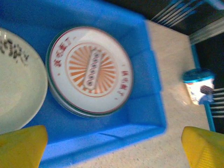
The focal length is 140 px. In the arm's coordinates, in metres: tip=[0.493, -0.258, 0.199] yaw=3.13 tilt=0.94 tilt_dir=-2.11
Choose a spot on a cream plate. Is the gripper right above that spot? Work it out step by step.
Cream plate: at (17, 91)
Spot straight below the gripper: (55, 128)
Error right in the picture ≈ -0.066 m
Error up in the picture ≈ 0.051 m
Picture right, in the arm's axes = (cos(yaw), sin(yaw)) = (cos(3.13), sin(3.13)) = (-1.000, 0.012)
Picture up, in the arm's axes = (-sin(yaw), cos(yaw)) = (-0.012, -1.000)
Move = error right · picture right + error up · picture up = -0.066 · (-1.000, 0.012) + 0.051 · (-0.012, -1.000) = (0.065, -0.052) m
New position = tip + move = (0.493, -0.258) + (0.065, -0.052) = (0.558, -0.310) m
Distance to move = √(0.065² + (-0.052)²) = 0.083 m
Lined up (within 0.02 m)? 0.083 ≥ 0.02, so no
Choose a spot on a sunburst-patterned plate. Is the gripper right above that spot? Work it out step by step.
Sunburst-patterned plate: at (90, 70)
Spot straight below the gripper: (55, 128)
Error right in the picture ≈ 0.044 m
Error up in the picture ≈ 0.108 m
Picture right, in the arm's axes = (cos(yaw), sin(yaw)) = (cos(3.13), sin(3.13)) = (-1.000, 0.012)
Picture up, in the arm's axes = (-sin(yaw), cos(yaw)) = (-0.012, -1.000)
Move = error right · picture right + error up · picture up = 0.044 · (-1.000, 0.012) + 0.108 · (-0.012, -1.000) = (-0.045, -0.107) m
New position = tip + move = (0.493, -0.258) + (-0.045, -0.107) = (0.448, -0.365) m
Distance to move = √((-0.045)² + (-0.107)²) = 0.116 m
Lined up (within 0.02 m)? 0.116 ≥ 0.02, so no
